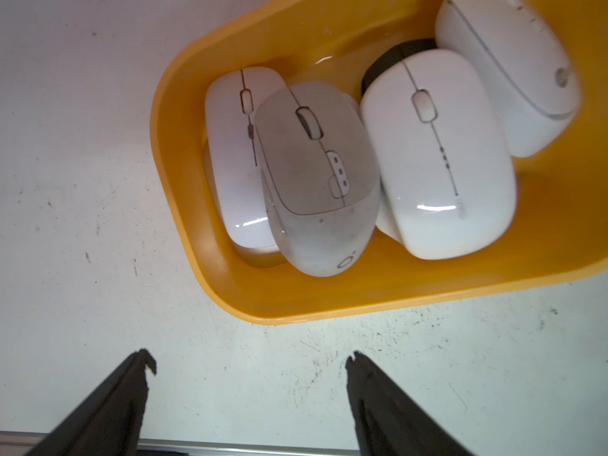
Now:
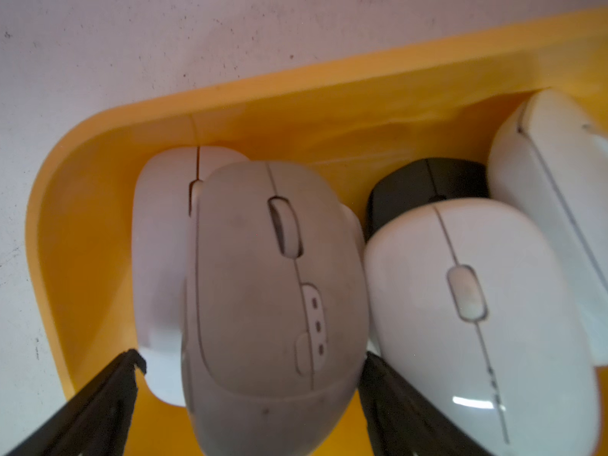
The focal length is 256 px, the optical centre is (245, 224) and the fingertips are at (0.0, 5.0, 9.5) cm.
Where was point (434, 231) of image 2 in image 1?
[400, 74]
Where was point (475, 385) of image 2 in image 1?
[432, 162]
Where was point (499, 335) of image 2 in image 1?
[446, 126]
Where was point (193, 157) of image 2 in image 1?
[239, 76]
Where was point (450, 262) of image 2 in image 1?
[413, 90]
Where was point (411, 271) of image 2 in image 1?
[389, 102]
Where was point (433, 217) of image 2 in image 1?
[401, 66]
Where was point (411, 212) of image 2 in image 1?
[388, 69]
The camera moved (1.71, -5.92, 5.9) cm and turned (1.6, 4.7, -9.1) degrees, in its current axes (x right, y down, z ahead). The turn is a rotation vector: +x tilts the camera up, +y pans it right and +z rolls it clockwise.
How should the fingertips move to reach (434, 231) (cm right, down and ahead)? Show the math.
Match in image 1: (400, 74)
Lens distortion: small, but non-square pixels can throw off triangulation
Depth ≈ 8.5 cm
Right of the camera = (x - centre x) · depth / focal length = (434 - 245) · 8.5 / 256 = 6.3 cm
Down from the camera = (y - centre y) · depth / focal length = (231 - 224) · 8.5 / 256 = 0.2 cm
Offset = (right, down, depth) - fingertips = (6.3, 0.2, 8.5) - (0.0, 5.0, 9.5) = (6.3, -4.8, -1.0) cm
Between the fingers? no
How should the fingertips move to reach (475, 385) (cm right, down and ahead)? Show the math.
Match in image 1: (432, 162)
Lens distortion: small
Without the rotation = (432, 162) rotated by (-1.6, -4.7, 9.1) degrees = (407, 200)
Shift in y = 200 - 385 = -185 px
Pixels from centre = 200 - 224 = -24 px
Depth = (focal length · move down - pixels from centre · move ahead) / shift = (256 · (-5.92) - (-24) · 5.9) / (-185) = (-1515.52 - (-141.6)) / (-185) = -1373.92 / (-185) = 7.4 cm
Right of the camera ≈ 6.6 cm
Down from the camera ≈ 4.4 cm
Offset = (right, down, depth) - fingertips = (6.6, 4.4, 7.4) - (0.0, 5.0, 9.5) = (6.6, -0.6, -2.1) cm
Between the fingers? no
